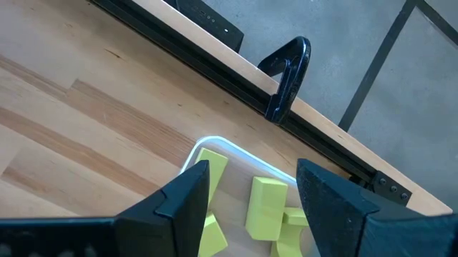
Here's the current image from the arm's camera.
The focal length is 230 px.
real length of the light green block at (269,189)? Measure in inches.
about 2.6 in
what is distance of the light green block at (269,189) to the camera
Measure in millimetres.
about 249 mm
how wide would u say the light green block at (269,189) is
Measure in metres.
about 0.039 m
